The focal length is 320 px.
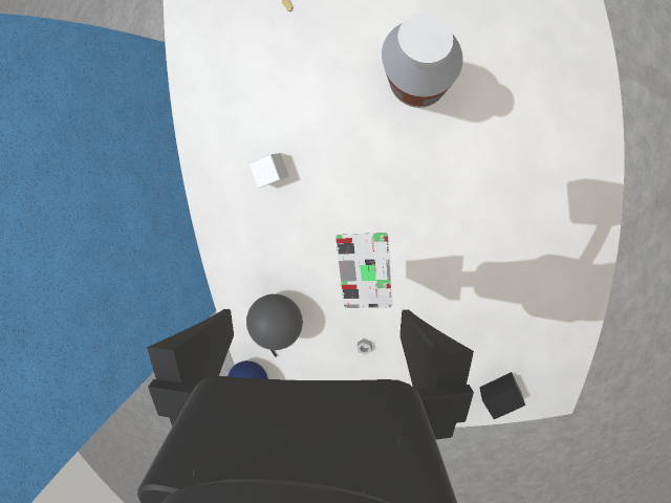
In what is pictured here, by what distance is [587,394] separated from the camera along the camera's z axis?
1.024 meters

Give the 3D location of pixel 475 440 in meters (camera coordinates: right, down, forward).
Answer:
(0.648, 0.876, 1.222)

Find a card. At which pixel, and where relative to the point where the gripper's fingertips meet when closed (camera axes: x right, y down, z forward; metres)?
(365, 269), offset (0.043, -0.020, 0.169)

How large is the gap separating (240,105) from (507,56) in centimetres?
27.5

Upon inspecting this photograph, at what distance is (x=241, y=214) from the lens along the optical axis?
0.351 meters

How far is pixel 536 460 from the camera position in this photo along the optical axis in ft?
3.964

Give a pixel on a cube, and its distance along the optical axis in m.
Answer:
(268,170), 0.299 m

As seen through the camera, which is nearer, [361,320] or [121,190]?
[361,320]

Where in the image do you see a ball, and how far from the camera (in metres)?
(274,322), 0.321 metres

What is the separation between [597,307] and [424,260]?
0.758ft

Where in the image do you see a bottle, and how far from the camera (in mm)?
[424, 51], 145 mm

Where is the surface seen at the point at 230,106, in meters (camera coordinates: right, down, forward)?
(-0.113, -0.156, 0.311)

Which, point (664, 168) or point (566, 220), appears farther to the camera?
point (664, 168)

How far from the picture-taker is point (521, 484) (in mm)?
1294

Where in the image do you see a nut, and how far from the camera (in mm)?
(364, 343), 364 mm

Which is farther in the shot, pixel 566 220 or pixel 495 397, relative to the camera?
pixel 495 397

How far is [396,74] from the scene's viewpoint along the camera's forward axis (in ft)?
0.595

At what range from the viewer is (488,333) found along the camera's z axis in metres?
0.336

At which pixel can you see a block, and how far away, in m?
(502, 396), 0.332 m

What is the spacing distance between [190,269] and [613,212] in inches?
34.27

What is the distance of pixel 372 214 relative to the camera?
0.320 meters

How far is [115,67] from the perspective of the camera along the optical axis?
0.508m

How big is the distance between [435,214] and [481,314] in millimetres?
127
